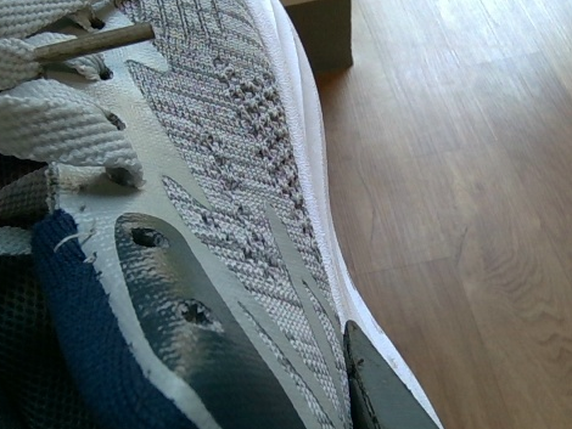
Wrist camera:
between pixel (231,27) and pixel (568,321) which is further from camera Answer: Probably pixel (568,321).
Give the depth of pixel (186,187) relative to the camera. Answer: 8.2 cm from the camera.
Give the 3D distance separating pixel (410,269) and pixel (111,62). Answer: Around 50.6 cm.
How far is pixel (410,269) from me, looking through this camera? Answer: About 55.9 cm.
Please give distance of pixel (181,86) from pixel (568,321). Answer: The distance is about 54.4 cm.
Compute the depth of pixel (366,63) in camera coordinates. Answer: About 72.2 cm.
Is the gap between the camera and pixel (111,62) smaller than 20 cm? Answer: yep
